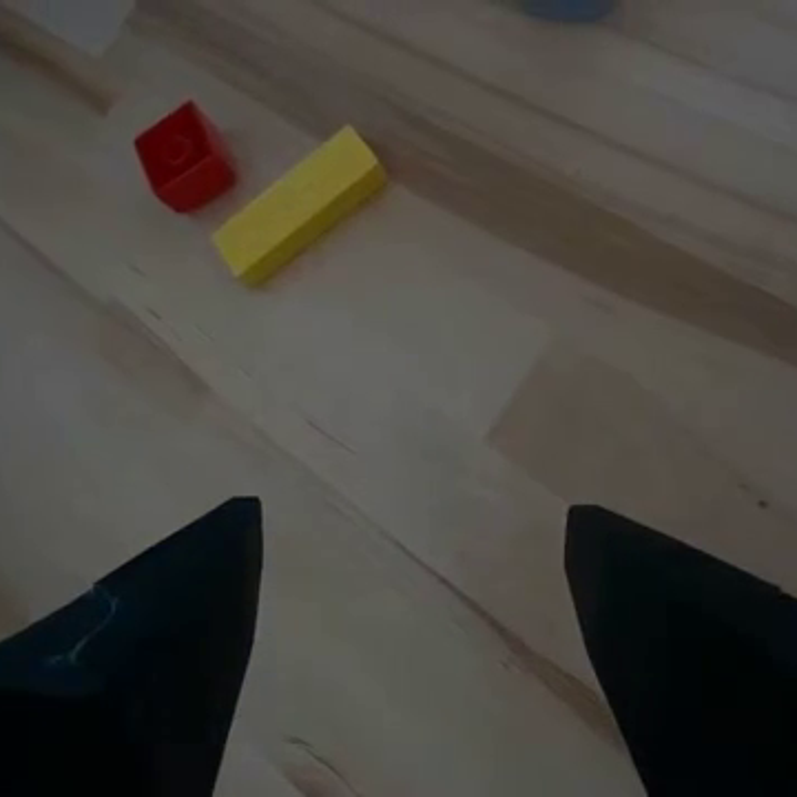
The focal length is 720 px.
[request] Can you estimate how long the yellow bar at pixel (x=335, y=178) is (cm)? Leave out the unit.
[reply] 7.1
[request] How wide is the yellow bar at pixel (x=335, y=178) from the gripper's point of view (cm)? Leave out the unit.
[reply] 2.7
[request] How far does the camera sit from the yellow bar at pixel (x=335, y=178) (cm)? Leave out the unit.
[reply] 28.0
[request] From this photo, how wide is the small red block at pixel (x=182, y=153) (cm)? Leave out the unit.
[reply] 3.6
